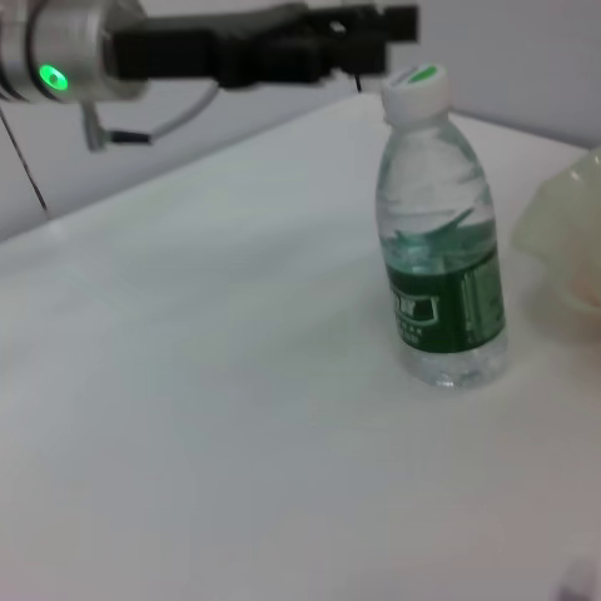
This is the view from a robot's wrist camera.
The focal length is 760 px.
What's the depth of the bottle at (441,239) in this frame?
38.9 centimetres
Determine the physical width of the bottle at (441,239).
5.8 centimetres
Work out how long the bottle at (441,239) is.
18.1 centimetres
